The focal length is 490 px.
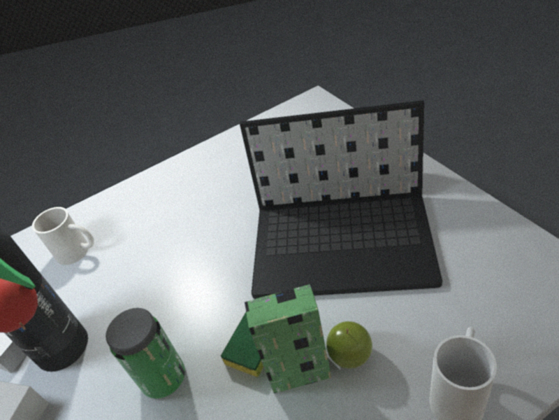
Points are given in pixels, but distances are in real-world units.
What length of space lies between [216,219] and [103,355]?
320 mm

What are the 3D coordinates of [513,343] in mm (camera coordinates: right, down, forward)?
(328, 186, 692)

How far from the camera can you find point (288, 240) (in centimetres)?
88.3

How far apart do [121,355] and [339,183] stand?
472 millimetres

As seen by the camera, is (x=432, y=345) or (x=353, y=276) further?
(x=353, y=276)

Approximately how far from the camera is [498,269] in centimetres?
78.2

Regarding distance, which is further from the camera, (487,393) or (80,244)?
(80,244)

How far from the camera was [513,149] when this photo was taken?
76.64 inches

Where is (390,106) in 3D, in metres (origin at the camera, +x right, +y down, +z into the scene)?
(0.180, -0.167, 0.804)

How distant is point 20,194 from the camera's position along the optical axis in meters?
2.277

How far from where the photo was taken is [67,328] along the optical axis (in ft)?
2.492

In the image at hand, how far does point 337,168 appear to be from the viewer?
0.883 meters

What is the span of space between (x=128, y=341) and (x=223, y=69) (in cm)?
238.0

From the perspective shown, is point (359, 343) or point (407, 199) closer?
point (359, 343)

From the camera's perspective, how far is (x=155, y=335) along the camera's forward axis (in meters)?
0.653

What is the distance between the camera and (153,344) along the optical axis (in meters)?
0.646

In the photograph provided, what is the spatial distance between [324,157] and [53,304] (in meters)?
0.494
